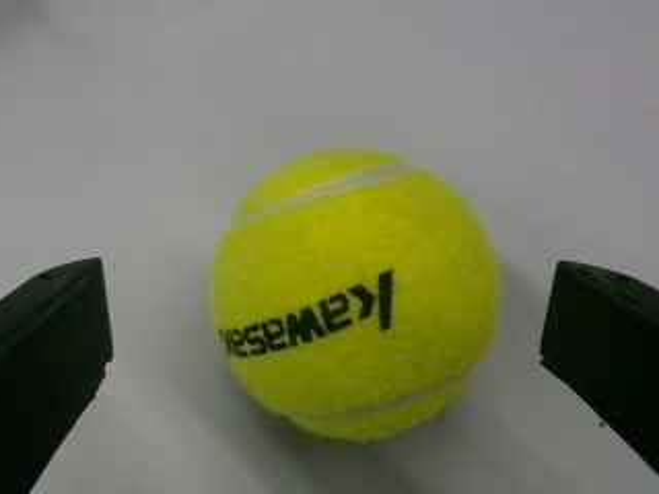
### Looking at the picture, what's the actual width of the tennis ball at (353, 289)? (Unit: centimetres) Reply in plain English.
The width across the tennis ball at (353, 289) works out to 5.5 centimeters.

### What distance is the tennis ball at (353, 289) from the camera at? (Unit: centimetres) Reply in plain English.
From the viewpoint of this photo, the tennis ball at (353, 289) is 7.6 centimeters away.

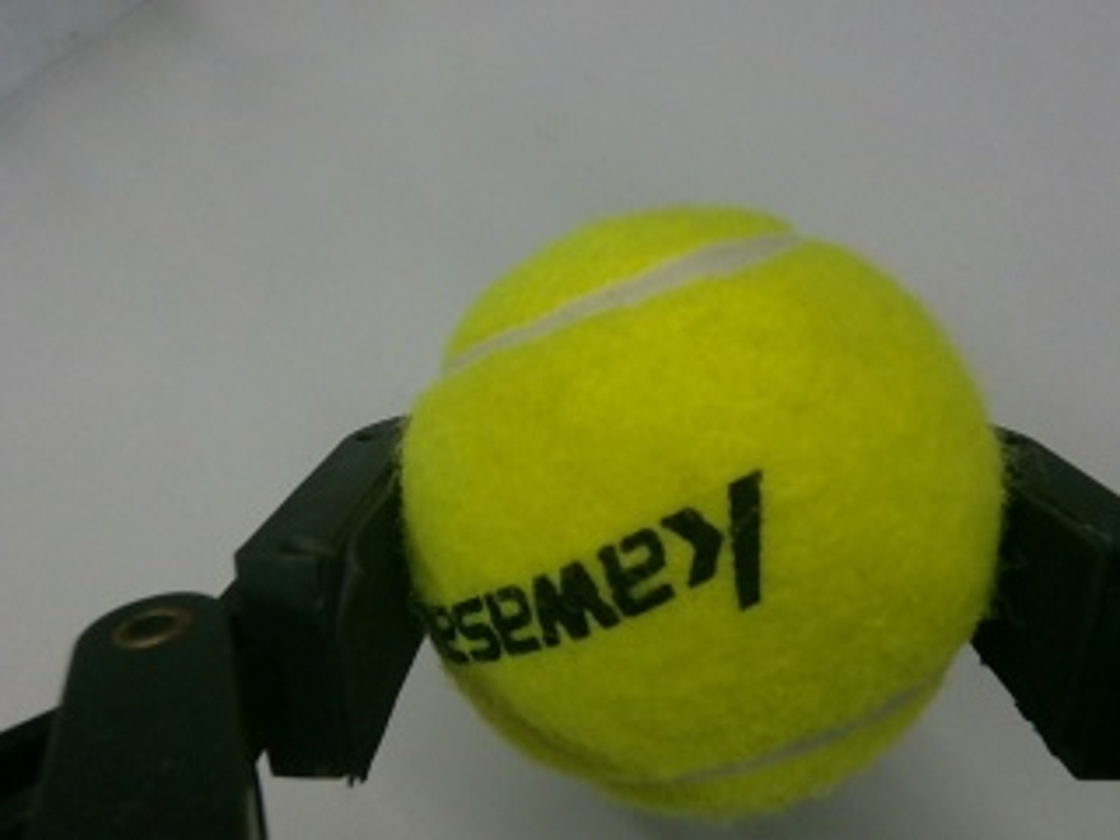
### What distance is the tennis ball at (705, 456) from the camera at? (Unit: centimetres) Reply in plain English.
From the viewpoint of this photo, the tennis ball at (705, 456) is 6.4 centimeters away.

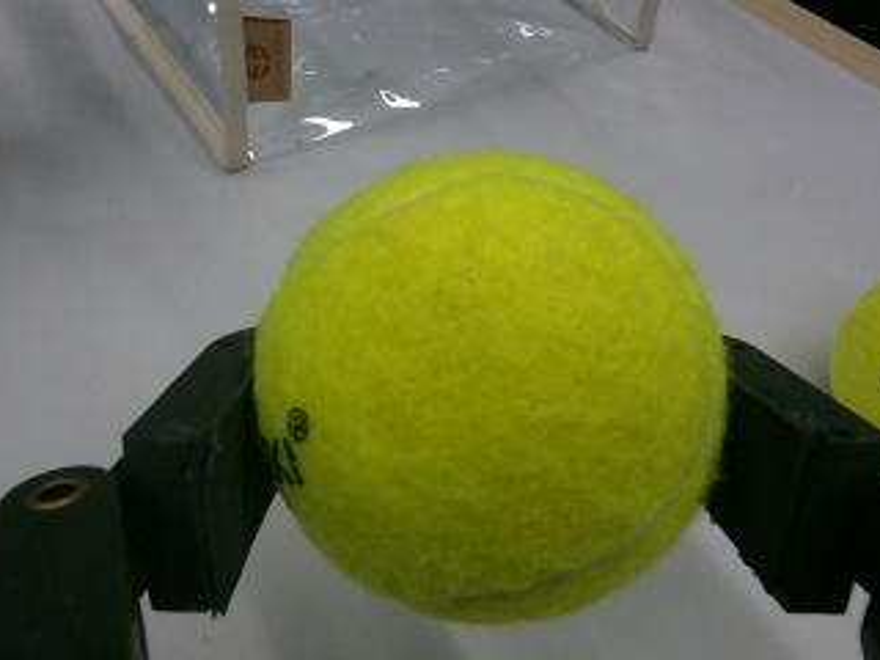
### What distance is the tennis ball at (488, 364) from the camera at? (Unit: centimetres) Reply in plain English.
From the viewpoint of this photo, the tennis ball at (488, 364) is 6.3 centimeters away.

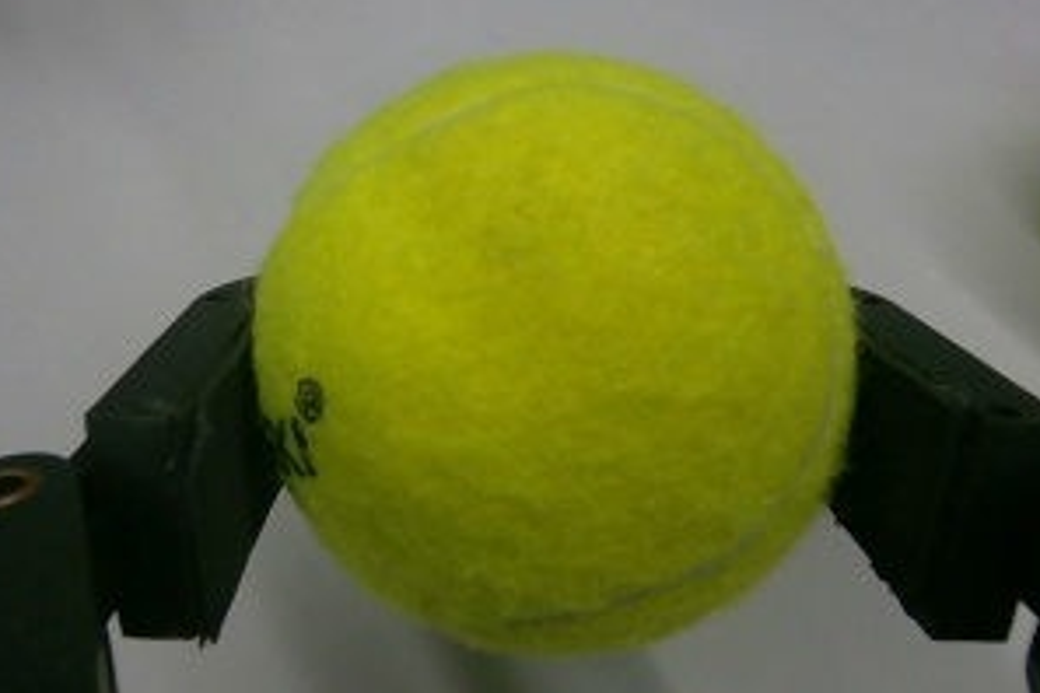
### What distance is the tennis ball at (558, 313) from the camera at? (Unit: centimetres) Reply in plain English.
From the viewpoint of this photo, the tennis ball at (558, 313) is 6.5 centimeters away.

